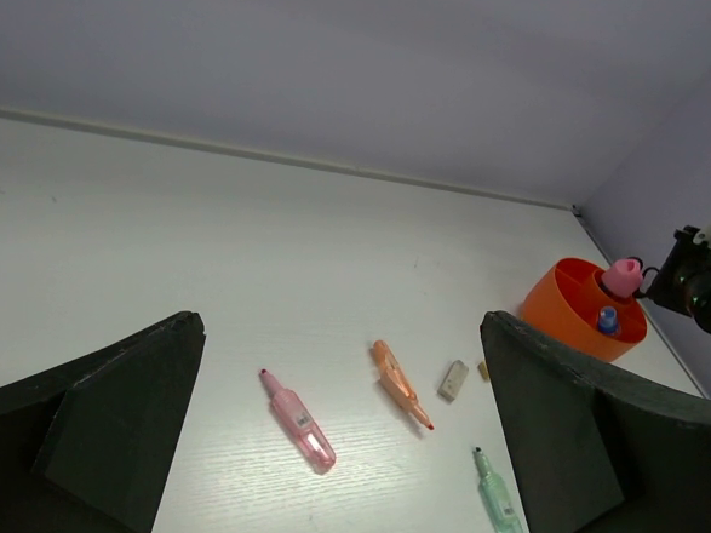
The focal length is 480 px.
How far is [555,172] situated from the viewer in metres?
0.949

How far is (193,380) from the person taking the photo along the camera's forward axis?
144 millimetres

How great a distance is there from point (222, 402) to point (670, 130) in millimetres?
930

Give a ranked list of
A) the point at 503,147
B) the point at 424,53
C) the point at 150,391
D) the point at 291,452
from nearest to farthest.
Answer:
1. the point at 150,391
2. the point at 291,452
3. the point at 424,53
4. the point at 503,147

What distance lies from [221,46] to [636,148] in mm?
810

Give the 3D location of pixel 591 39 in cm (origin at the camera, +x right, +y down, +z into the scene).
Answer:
(37.2, -35.8, 73.8)

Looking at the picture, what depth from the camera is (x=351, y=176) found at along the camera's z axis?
2.580 ft

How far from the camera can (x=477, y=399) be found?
57.0 cm

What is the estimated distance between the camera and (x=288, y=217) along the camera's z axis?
26.01 inches

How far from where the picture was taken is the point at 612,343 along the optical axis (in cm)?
59.1

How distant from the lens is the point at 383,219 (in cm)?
73.5

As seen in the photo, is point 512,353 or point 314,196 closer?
point 512,353

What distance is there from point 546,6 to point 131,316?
69.4 cm

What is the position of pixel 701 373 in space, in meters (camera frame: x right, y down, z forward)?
(0.591, 0.183, 0.793)

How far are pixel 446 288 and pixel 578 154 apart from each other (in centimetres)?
46.6

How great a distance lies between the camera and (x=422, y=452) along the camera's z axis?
0.496 m

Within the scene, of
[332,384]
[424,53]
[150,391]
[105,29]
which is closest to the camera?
[150,391]

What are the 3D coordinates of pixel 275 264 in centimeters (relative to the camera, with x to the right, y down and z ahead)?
(-10.0, -0.2, 59.4)

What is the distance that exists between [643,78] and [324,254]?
2.145 ft

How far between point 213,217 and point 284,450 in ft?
1.016

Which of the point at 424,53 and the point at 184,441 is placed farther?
the point at 424,53

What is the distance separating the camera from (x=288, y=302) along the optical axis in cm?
56.3

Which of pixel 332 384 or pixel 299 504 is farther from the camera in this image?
pixel 332 384
